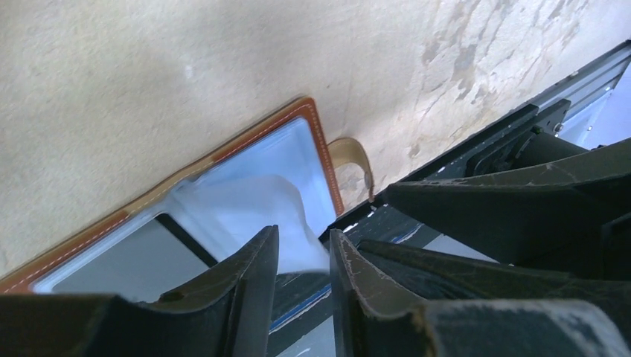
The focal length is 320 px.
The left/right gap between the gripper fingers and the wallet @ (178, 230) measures 6.1 centimeters to the left.
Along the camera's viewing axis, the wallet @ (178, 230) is 15.4 centimeters out.
